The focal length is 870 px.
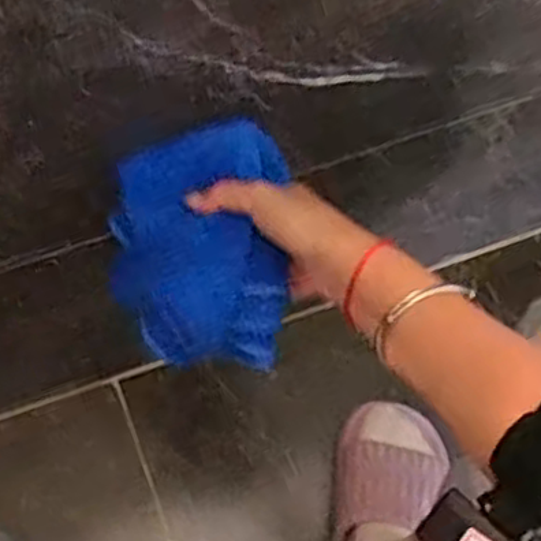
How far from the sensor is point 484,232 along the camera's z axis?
34.03 inches

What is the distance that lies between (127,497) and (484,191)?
17.12 inches

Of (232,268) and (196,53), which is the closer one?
(196,53)

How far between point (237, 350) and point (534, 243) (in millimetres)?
485

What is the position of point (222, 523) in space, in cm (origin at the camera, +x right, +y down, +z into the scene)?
(-4.6, 24.1, 82.0)

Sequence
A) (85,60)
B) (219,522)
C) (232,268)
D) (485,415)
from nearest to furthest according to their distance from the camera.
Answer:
(485,415) → (85,60) → (232,268) → (219,522)

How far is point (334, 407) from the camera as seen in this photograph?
88.6 cm

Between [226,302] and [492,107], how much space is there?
285 millimetres

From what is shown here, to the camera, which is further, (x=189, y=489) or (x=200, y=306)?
(x=189, y=489)

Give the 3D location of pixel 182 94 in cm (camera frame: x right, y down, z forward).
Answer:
(-5.3, -10.6, 52.9)

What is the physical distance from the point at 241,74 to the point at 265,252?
108mm

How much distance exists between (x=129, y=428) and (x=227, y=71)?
0.425 meters

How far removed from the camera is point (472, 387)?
1.407ft

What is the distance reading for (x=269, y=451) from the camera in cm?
86.1

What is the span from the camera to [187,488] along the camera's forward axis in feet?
2.703

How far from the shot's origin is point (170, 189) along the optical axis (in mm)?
553

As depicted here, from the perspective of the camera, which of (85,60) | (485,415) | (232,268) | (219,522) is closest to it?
(485,415)

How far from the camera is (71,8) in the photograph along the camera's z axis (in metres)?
0.429

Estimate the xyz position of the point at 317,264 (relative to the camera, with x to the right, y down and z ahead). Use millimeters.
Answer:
(26, -3, 502)

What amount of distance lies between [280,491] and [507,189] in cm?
35.5

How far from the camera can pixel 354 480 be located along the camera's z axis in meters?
0.786

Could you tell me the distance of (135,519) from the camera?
0.807 metres
